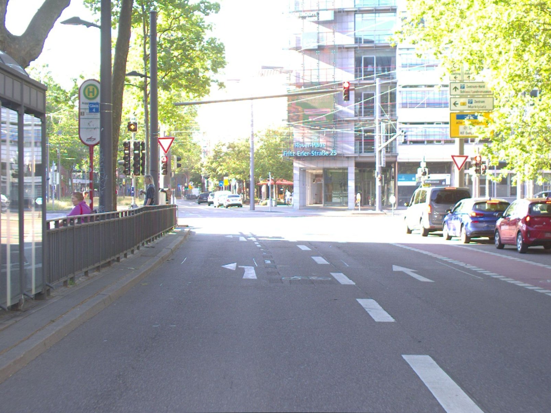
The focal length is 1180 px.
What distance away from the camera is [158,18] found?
38.7 m

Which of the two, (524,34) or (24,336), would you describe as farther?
(524,34)

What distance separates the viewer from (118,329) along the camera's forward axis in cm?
1308

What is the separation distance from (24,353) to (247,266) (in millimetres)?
14529

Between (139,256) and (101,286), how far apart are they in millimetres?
7649

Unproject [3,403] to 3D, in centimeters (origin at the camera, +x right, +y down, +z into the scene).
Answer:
(-193, 139, 840)

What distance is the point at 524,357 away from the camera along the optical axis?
1149 cm

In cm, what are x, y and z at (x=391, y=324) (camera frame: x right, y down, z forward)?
(137, 139, 1396)

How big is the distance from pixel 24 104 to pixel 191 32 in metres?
27.4

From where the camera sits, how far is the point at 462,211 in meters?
40.1

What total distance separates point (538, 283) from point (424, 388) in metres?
12.4

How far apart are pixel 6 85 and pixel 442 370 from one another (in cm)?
516

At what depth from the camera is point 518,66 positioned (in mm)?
42187

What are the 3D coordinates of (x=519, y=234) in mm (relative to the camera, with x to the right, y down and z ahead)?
(6762, 769, 32646)

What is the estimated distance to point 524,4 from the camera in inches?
1560

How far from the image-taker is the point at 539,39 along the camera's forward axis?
42.8 metres

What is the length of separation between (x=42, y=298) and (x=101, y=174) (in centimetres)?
1157

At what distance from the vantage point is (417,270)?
24.3 metres

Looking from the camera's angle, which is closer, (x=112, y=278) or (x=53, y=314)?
(x=53, y=314)

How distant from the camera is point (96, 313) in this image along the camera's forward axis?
1379 cm

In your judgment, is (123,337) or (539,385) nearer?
(539,385)

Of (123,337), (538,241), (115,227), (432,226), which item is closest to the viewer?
(123,337)

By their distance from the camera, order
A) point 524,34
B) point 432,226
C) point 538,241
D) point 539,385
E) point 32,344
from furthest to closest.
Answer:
point 432,226, point 524,34, point 538,241, point 32,344, point 539,385
